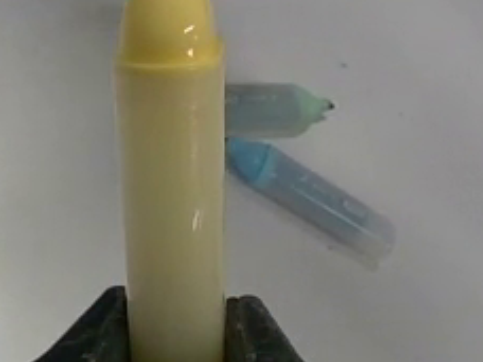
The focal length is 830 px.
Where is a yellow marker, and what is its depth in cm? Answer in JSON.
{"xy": [170, 58], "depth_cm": 10.3}
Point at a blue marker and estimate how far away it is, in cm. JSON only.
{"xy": [263, 168], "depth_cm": 38.7}
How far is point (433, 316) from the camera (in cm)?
41.5
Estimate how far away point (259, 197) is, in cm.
39.1
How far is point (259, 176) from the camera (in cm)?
38.6
